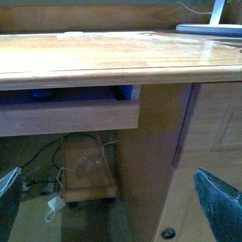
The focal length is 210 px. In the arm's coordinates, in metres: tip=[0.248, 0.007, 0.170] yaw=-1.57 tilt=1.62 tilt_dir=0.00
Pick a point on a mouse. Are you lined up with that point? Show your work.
Mouse: pixel (41, 95)
Going straight down, the gripper lands at: (105, 209)
Gap right in the picture ≈ -0.091 m
Gap up in the picture ≈ 0.259 m
Picture right, in the arm's axes = (cos(yaw), sin(yaw)) = (cos(-1.57), sin(-1.57)) = (0.001, -1.000)
Picture up, in the arm's axes = (-sin(yaw), cos(yaw)) = (1.000, 0.001)
Move = gap right × picture right + gap up × picture up = -0.091 × (0.001, -1.000) + 0.259 × (1.000, 0.001) = (0.259, 0.091) m
New position = tip + move = (0.248, 0.007) + (0.259, 0.091) = (0.507, 0.098) m
Length of the move = √(0.259² + 0.091²) = 0.275 m
Lined up (within 0.02 m)? 0.275 ≥ 0.02, so no
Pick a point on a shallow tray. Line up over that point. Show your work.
Shallow tray: pixel (27, 118)
Going straight down, the gripper lands at: (105, 209)
Gap right in the picture ≈ -0.114 m
Gap up in the picture ≈ 0.237 m
Picture right, in the arm's axes = (cos(yaw), sin(yaw)) = (cos(-1.57), sin(-1.57)) = (0.001, -1.000)
Picture up, in the arm's axes = (-sin(yaw), cos(yaw)) = (1.000, 0.001)
Move = gap right × picture right + gap up × picture up = -0.114 × (0.001, -1.000) + 0.237 × (1.000, 0.001) = (0.237, 0.114) m
New position = tip + move = (0.248, 0.007) + (0.237, 0.114) = (0.485, 0.121) m
Length of the move = √(0.237² + 0.114²) = 0.263 m
Already lined up (within 0.02 m)? 0.263 ≥ 0.02, so no
